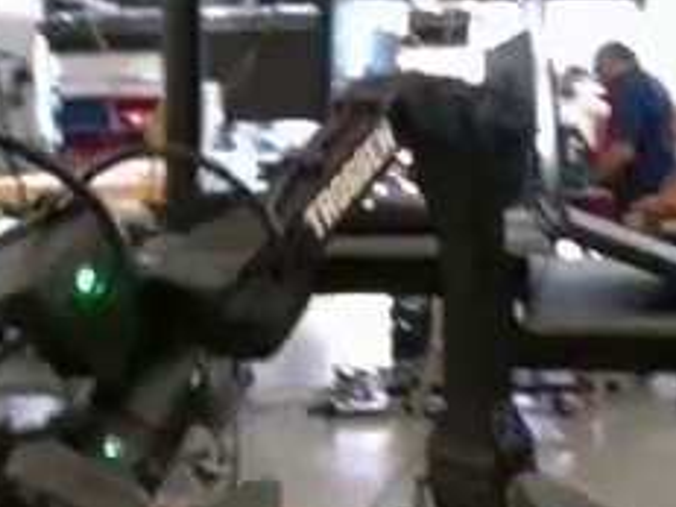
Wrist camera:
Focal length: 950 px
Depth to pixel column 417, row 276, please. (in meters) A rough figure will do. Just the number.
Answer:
1.03
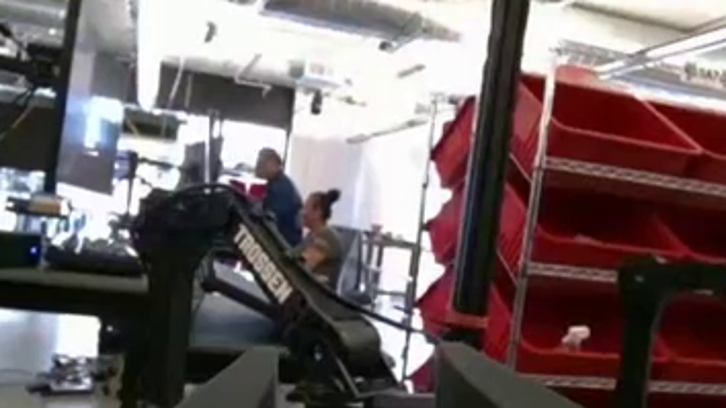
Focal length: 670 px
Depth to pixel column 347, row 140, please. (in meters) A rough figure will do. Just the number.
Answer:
5.45
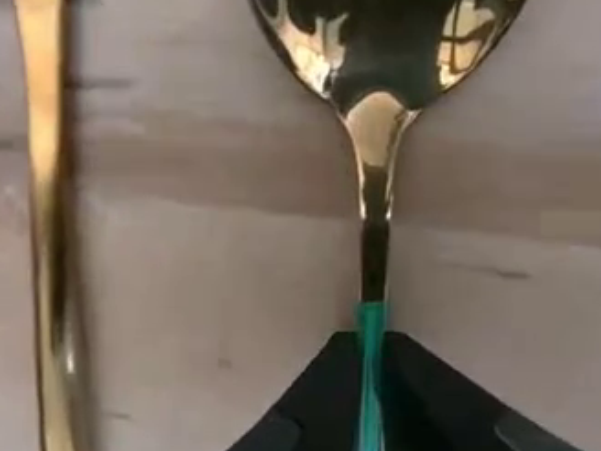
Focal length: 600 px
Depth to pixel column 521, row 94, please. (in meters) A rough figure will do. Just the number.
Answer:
0.09
